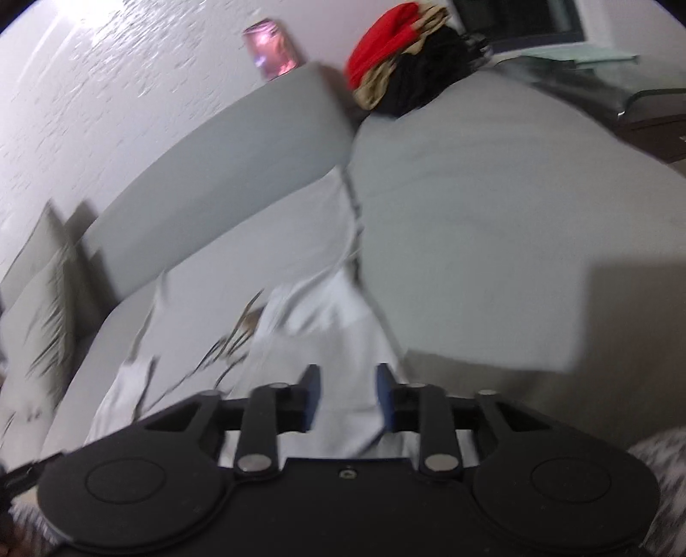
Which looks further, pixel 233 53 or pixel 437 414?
pixel 233 53

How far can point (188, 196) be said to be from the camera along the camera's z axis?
0.63 meters

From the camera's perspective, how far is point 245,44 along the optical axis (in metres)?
0.53

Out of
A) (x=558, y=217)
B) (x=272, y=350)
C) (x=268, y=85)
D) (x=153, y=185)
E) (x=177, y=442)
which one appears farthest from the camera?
(x=153, y=185)

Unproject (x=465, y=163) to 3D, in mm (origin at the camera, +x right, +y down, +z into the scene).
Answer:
(99, -114, 242)

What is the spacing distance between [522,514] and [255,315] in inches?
12.84

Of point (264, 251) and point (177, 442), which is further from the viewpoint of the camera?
point (264, 251)

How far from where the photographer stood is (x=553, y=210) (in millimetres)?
139

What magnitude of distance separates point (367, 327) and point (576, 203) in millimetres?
172

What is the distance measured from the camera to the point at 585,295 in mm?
106

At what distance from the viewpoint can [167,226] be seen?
26.33 inches

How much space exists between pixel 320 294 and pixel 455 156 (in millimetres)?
187

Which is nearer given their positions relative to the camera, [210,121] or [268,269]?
[268,269]

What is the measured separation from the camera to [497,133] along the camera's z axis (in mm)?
232

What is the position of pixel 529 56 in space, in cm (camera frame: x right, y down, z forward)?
(41.3, -55.4, 48.2)

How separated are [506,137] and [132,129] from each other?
2.939 ft

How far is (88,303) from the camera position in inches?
28.78

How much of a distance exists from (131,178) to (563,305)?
3.329 ft

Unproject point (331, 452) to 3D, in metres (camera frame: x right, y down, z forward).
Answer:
(-0.011, 0.098, 0.184)

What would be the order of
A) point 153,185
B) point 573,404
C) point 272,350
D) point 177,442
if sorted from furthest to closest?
point 153,185, point 272,350, point 573,404, point 177,442

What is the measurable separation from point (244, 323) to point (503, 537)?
33.0 centimetres

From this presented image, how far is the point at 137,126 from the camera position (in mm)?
625

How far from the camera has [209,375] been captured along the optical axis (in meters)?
0.29
